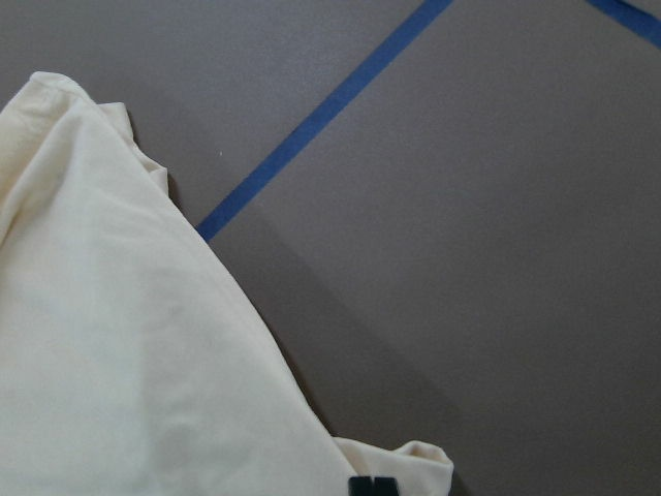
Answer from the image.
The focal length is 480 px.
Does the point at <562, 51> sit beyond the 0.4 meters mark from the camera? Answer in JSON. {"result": false}
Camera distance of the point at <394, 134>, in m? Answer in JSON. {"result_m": 0.213}
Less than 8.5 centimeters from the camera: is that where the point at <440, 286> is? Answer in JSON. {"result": false}
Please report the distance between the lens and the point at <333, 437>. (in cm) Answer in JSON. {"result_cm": 18.5}
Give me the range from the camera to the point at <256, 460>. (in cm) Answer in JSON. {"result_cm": 18.2}
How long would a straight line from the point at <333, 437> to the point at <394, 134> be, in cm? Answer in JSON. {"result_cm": 13.0}
